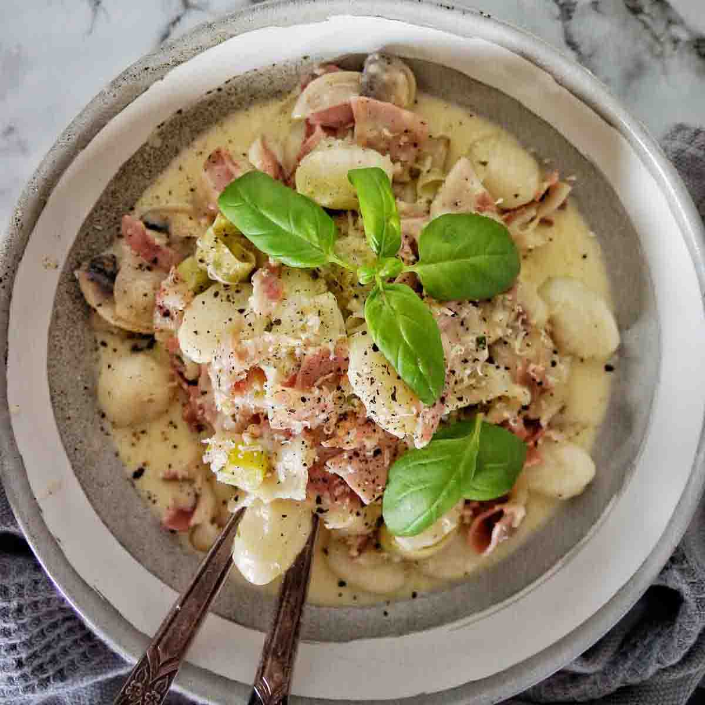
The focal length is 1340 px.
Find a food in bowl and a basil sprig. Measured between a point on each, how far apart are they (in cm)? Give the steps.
Food in bowl: at (356, 337), depth ≈ 40.3 cm
Basil sprig: at (387, 303), depth ≈ 39.3 cm
Offset in the image plane ≈ 1.3 cm
Depth offset = 40.3 - 39.3 = 1.0 cm
Total distance = sqrt(offset in the image plane^2 + depth offset^2) = sqrt(1.3^2 + 1.0^2) = 1.6 cm
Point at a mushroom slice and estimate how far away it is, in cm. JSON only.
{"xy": [174, 221], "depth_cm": 45.1}
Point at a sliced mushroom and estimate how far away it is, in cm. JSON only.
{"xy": [106, 286], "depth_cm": 44.8}
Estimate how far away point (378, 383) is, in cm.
39.6
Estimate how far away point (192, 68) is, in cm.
43.9
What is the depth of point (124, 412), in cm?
45.0
